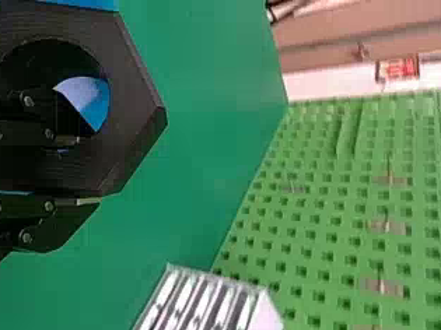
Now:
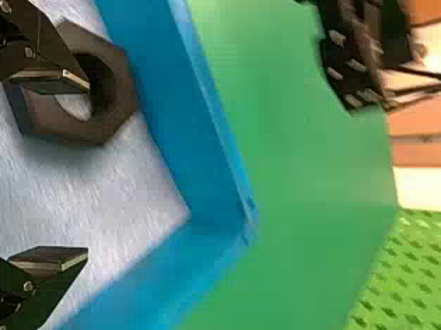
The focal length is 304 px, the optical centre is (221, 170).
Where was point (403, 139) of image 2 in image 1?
[295, 48]
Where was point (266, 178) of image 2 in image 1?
[162, 70]
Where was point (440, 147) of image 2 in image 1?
[322, 52]
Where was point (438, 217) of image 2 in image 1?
[313, 105]
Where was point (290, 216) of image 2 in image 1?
[187, 102]
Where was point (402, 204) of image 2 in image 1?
[290, 100]
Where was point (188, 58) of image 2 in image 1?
out of view
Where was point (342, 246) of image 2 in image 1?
[237, 130]
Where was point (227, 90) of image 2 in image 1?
out of view
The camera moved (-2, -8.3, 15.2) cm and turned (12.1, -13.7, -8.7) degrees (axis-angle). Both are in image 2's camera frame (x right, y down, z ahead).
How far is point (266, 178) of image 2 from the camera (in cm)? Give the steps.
Same point in image 1: (162, 70)
Lens distortion: small
Corrected for the turn = (162, 70) rotated by (-12.1, 13.7, 8.7) degrees = (247, 136)
Parallax in y = 136 − 178 = -42 px
Pixels from centre = 136 − 170 = -34 px
Depth = (focal length × move down − pixels from centre × move ahead) / parallax = (304 × (-8.3) − (-34) × 15.2) / (-42) = (-2523.2 − (-516.8)) / (-42) = -2006.4 / (-42) = 47.8 cm
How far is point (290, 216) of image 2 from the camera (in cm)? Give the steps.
Same point in image 1: (187, 102)
Lens distortion: small
Corrected for the turn = (187, 102) rotated by (-12.1, 13.7, 8.7) degrees = (266, 168)
Parallax in y = 168 − 216 = -48 px
Pixels from centre = 168 − 170 = -2 px
Depth = (focal length × move down − pixels from centre × move ahead) / parallax = (304 × (-8.3) − (-2) × 15.2) / (-48) = (-2523.2 − (-30.4)) / (-48) = -2492.8 / (-48) = 51.9 cm
